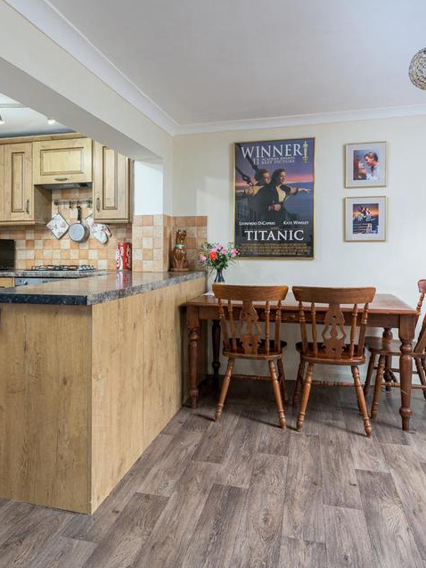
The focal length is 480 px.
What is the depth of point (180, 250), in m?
4.28
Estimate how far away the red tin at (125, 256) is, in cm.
444.9
